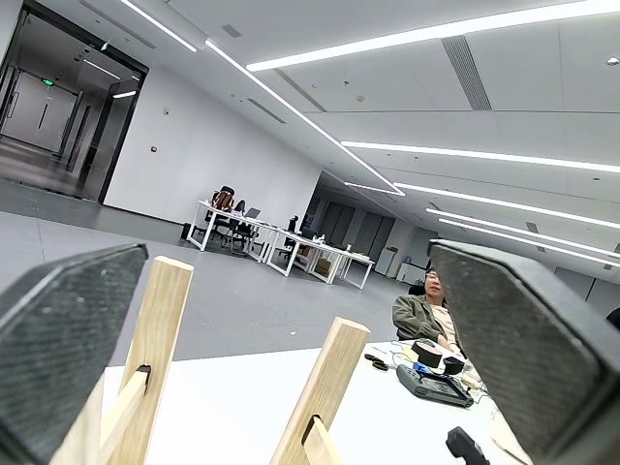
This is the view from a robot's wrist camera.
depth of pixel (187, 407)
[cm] 43.9 centimetres, roughly.
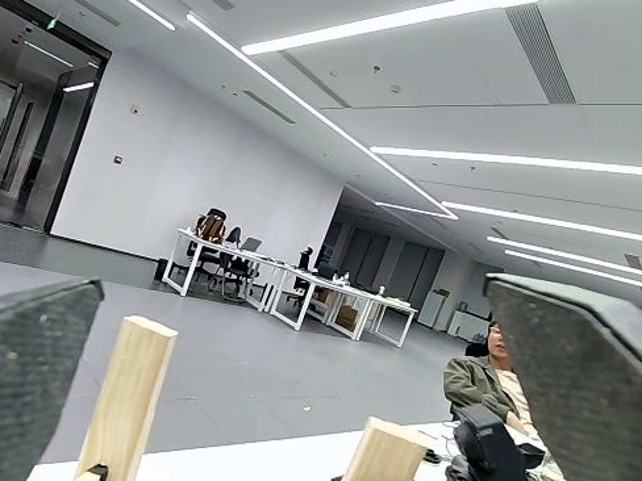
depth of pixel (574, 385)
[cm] 6.5 centimetres, roughly.
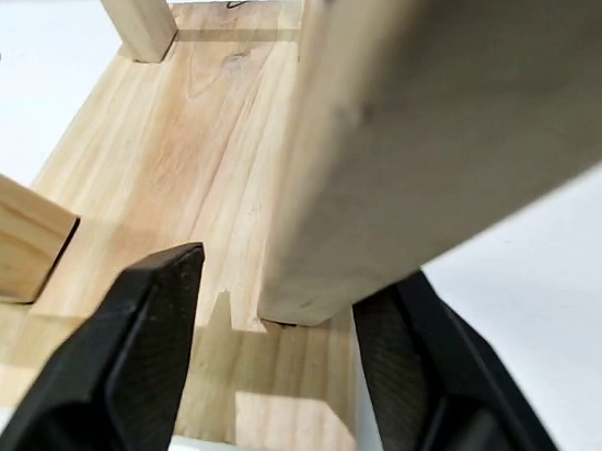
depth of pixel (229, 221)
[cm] 14.0 centimetres, roughly.
